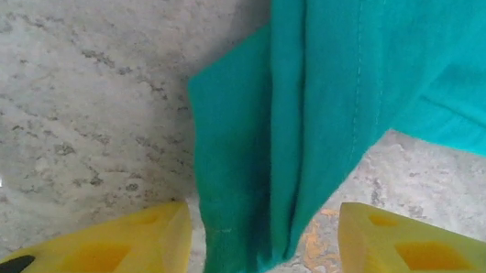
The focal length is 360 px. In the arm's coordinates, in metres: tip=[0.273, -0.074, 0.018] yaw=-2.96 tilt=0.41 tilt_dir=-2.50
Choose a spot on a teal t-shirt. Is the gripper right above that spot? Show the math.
Teal t-shirt: at (263, 179)
Spot straight below the gripper: (263, 222)
Error right in the picture ≈ 0.001 m
Error up in the picture ≈ 0.011 m
Picture right, in the arm's axes = (cos(yaw), sin(yaw)) = (cos(-2.96), sin(-2.96)) = (-0.984, -0.181)
Picture up, in the arm's axes = (-sin(yaw), cos(yaw)) = (0.181, -0.984)
Move = error right × picture right + error up × picture up = 0.001 × (-0.984, -0.181) + 0.011 × (0.181, -0.984) = (0.001, -0.011) m
New position = tip + move = (0.273, -0.074) + (0.001, -0.011) = (0.274, -0.085) m
Distance to move = √(0.001² + (-0.011)²) = 0.011 m
Lined up (within 0.02 m)? 0.011 < 0.02, so yes
